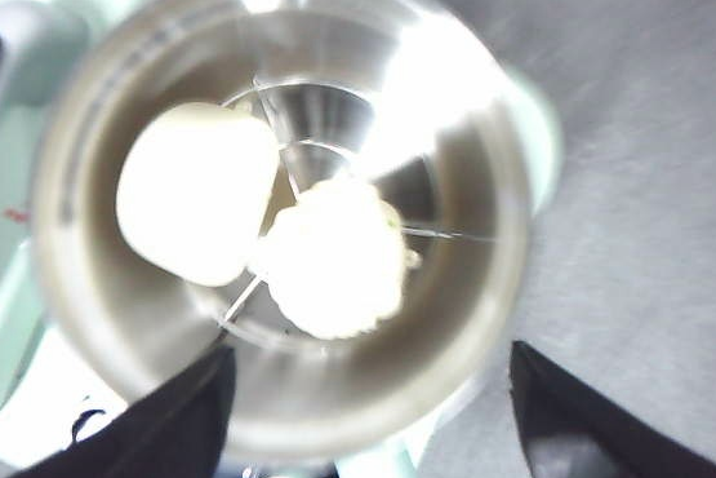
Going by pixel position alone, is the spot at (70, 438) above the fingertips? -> No
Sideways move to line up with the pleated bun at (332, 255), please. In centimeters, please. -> Left 1.5 cm
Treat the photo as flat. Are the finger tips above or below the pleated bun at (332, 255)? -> Below
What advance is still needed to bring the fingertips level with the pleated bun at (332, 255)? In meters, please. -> 0.081 m
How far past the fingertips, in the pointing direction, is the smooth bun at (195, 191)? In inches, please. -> 2.9 in
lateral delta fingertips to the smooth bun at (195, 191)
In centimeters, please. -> Left 5.7 cm
